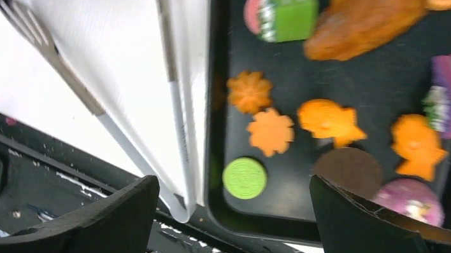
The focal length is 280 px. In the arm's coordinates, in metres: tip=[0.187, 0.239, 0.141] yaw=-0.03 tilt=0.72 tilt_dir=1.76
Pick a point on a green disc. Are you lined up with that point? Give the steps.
Green disc: at (244, 173)
Going straight down, the gripper lands at: (258, 143)
Error right in the picture ≈ -0.014 m
Error up in the picture ≈ -0.032 m
Picture right, in the arm's axes = (cos(yaw), sin(yaw)) = (cos(-0.03), sin(-0.03)) = (1.000, -0.030)
Picture up, in the arm's axes = (-sin(yaw), cos(yaw)) = (0.030, 1.000)
Move = error right · picture right + error up · picture up = -0.014 · (1.000, -0.030) + (-0.032) · (0.030, 1.000) = (-0.015, -0.032) m
Goal = tip + move = (0.187, 0.239) + (-0.015, -0.032) = (0.172, 0.207) m
Distance to move = √((-0.015)² + (-0.032)²) = 0.035 m
Lined up (within 0.02 m)? 0.035 ≥ 0.02, so no
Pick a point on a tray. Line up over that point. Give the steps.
Tray: at (379, 84)
Going straight down, the gripper lands at: (258, 143)
Error right in the picture ≈ 0.108 m
Error up in the picture ≈ 0.056 m
Picture right, in the arm's axes = (cos(yaw), sin(yaw)) = (cos(-0.03), sin(-0.03)) = (1.000, -0.030)
Picture up, in the arm's axes = (-sin(yaw), cos(yaw)) = (0.030, 1.000)
Move = error right · picture right + error up · picture up = 0.108 · (1.000, -0.030) + 0.056 · (0.030, 1.000) = (0.110, 0.053) m
Goal = tip + move = (0.187, 0.239) + (0.110, 0.053) = (0.297, 0.292) m
Distance to move = √(0.110² + 0.053²) = 0.122 m
Lined up already (within 0.02 m)? 0.122 ≥ 0.02, so no
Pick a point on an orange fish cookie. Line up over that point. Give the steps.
Orange fish cookie: at (416, 140)
Going straight down, the gripper lands at: (258, 143)
Error right in the picture ≈ 0.139 m
Error up in the picture ≈ 0.008 m
Picture right, in the arm's axes = (cos(yaw), sin(yaw)) = (cos(-0.03), sin(-0.03)) = (1.000, -0.030)
Picture up, in the arm's axes = (-sin(yaw), cos(yaw)) = (0.030, 1.000)
Move = error right · picture right + error up · picture up = 0.139 · (1.000, -0.030) + 0.008 · (0.030, 1.000) = (0.139, 0.004) m
Goal = tip + move = (0.187, 0.239) + (0.139, 0.004) = (0.326, 0.243) m
Distance to move = √(0.139² + 0.004²) = 0.139 m
Lined up already (within 0.02 m)? 0.139 ≥ 0.02, so no
